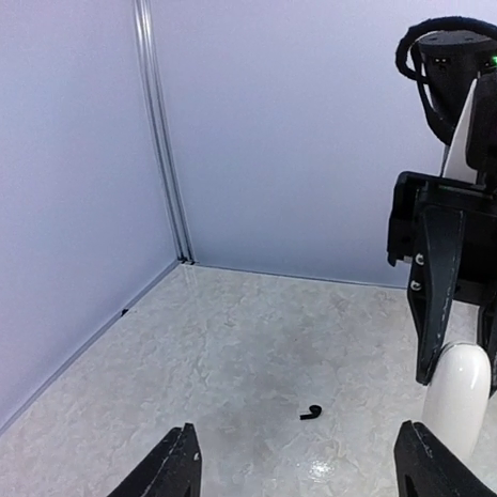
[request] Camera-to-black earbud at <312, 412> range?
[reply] I'd estimate 0.478 metres.
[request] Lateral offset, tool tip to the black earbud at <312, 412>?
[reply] 0.028 metres right.
